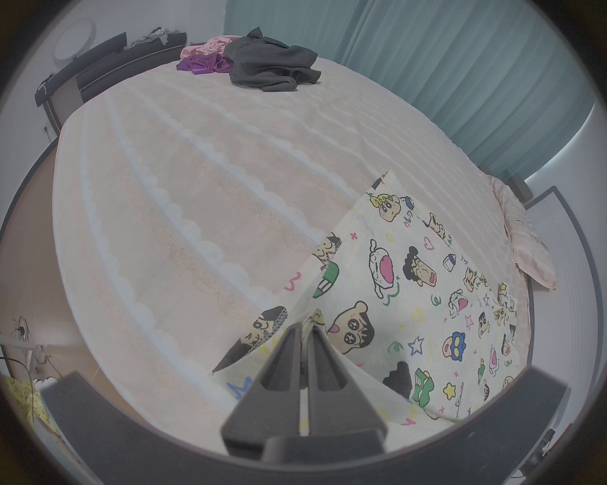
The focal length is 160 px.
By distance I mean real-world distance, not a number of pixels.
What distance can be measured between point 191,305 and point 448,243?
12.83 inches

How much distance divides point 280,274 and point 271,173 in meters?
0.11

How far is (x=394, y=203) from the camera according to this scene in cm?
19.8

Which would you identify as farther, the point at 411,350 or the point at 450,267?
the point at 450,267

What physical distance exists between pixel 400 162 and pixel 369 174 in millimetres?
116

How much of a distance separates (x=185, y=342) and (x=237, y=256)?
0.08m

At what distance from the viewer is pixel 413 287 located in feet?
0.52

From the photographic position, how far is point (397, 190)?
0.20 meters

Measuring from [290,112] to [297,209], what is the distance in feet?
0.69

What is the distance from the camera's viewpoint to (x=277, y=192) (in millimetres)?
164

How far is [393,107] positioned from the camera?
481 mm

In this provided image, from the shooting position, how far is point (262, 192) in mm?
159

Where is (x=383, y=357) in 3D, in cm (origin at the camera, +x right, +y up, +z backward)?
(7.2, -10.2, -11.8)

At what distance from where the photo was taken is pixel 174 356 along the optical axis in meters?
0.09

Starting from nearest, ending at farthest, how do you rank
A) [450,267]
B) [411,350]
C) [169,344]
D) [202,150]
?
[169,344] < [411,350] < [202,150] < [450,267]

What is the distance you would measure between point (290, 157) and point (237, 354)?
20.9 centimetres

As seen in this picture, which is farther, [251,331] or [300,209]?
[300,209]

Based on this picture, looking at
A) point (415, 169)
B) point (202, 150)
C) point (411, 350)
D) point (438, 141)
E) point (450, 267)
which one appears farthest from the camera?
point (438, 141)

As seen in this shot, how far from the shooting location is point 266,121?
0.21m

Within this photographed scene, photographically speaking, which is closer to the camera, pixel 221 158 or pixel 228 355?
pixel 228 355

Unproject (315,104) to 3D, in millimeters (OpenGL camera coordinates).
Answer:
(28, 287, -279)

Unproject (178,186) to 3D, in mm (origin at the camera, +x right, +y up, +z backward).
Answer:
(-127, 58, -139)

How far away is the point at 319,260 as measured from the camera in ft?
0.47
